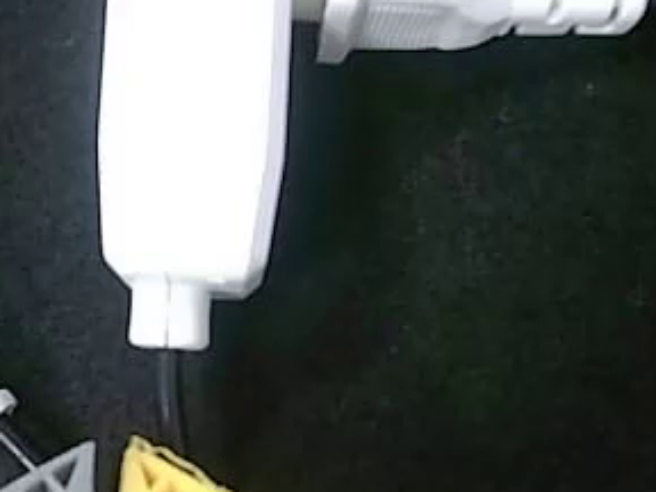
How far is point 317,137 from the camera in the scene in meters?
0.142

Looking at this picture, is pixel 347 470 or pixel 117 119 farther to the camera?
pixel 347 470

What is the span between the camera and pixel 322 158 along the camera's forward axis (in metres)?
0.142

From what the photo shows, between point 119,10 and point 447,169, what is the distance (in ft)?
0.161

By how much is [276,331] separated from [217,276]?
0.093 feet

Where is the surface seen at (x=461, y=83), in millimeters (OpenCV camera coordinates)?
(17, -21, 142)

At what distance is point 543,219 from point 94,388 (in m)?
0.063

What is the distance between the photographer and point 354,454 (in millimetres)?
135

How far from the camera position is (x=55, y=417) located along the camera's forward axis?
13.9 cm

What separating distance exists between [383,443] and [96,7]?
0.239 ft

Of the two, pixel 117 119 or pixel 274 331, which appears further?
pixel 274 331

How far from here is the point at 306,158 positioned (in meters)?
0.142

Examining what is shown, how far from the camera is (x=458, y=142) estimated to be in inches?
5.55

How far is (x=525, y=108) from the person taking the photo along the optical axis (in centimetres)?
14.1

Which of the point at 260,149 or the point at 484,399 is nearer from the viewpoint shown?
the point at 260,149

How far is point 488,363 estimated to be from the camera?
0.447 feet

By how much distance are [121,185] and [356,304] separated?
0.040 meters

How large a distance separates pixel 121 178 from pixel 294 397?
42 mm

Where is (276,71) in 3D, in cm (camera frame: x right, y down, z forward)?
(-0.5, -1.8, 11.2)

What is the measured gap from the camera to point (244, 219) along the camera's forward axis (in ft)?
0.361

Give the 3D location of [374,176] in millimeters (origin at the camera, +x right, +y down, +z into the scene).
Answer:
(6, -9, 141)
